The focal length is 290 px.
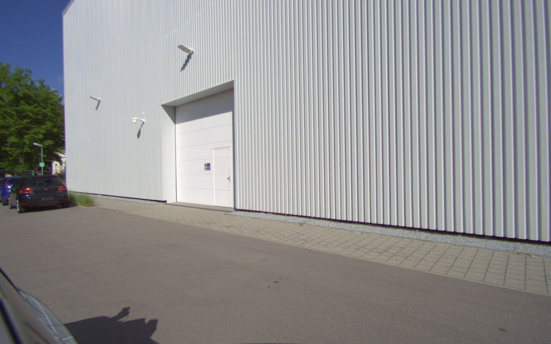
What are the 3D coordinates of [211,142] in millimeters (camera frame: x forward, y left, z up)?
(11525, 2422, 1141)

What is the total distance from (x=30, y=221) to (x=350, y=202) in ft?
33.9

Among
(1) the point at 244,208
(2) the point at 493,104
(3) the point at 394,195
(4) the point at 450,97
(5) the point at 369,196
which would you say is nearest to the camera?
(2) the point at 493,104

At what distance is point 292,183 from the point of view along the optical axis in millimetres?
8009

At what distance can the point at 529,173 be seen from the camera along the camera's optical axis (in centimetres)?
470

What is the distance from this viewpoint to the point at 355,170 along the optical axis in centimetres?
673

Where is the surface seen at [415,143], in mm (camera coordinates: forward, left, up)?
(5917, -2972, 558)

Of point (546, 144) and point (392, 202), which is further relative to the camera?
point (392, 202)

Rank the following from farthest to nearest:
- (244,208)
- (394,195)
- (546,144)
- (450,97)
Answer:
(244,208) → (394,195) → (450,97) → (546,144)

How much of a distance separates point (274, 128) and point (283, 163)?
1064mm

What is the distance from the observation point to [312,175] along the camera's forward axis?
7.52 metres

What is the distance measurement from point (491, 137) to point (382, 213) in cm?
242

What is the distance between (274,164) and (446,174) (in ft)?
14.4

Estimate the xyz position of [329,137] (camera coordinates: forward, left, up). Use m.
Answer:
(7.18, -1.47, 0.81)

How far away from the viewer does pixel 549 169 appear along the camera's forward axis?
4.55m

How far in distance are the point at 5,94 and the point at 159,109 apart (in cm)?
3273

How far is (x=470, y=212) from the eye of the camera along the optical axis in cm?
524

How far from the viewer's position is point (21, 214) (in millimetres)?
11346

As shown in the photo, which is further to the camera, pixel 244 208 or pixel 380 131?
pixel 244 208

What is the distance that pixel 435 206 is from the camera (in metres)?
5.61

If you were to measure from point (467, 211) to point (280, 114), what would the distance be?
5032 millimetres

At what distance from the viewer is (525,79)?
15.5 feet

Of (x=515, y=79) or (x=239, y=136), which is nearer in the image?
(x=515, y=79)
